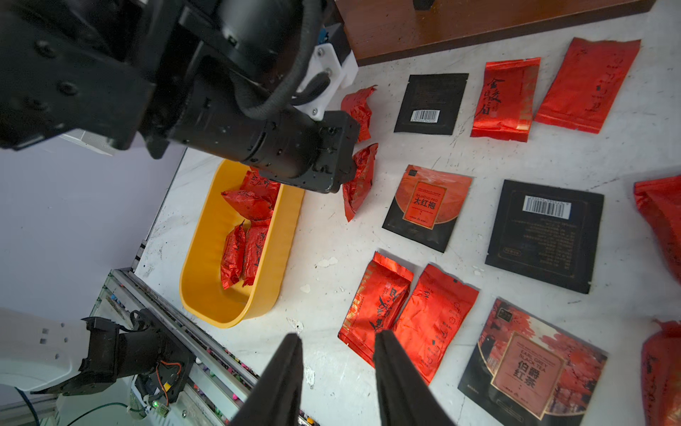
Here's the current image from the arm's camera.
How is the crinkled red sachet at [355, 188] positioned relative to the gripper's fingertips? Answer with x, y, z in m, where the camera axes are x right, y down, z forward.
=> (0.025, -0.075, 0.220)
